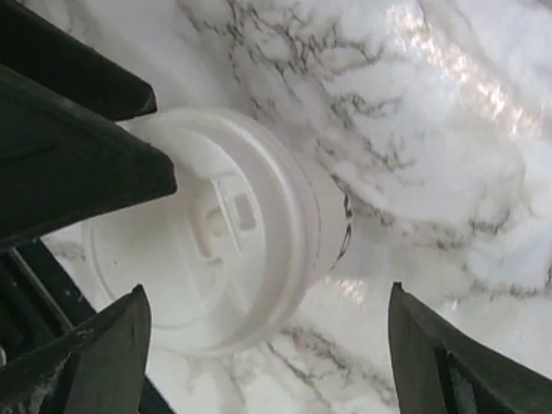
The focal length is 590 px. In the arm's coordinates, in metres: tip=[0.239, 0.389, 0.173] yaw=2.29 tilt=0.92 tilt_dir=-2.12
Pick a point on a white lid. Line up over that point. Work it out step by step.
White lid: pixel (219, 252)
Spot straight below the gripper: (391, 264)
Error right in the picture: about -0.031 m
Error up in the picture: about 0.011 m
Picture right, in the arm's axes = (cos(yaw), sin(yaw)) = (cos(2.29), sin(2.29)) = (-0.659, 0.752)
Picture up, in the arm's axes = (-sin(yaw), cos(yaw)) = (-0.752, -0.659)
Move = error right * picture right + error up * picture up = -0.031 * (-0.659, 0.752) + 0.011 * (-0.752, -0.659) = (0.012, -0.031) m
Goal = tip + move = (0.239, 0.389) + (0.012, -0.031) = (0.251, 0.358) m
Length of the move = sqrt(0.012^2 + (-0.031)^2) = 0.033 m
Lined up to begin with (within 0.02 m)? 0.033 >= 0.02, so no
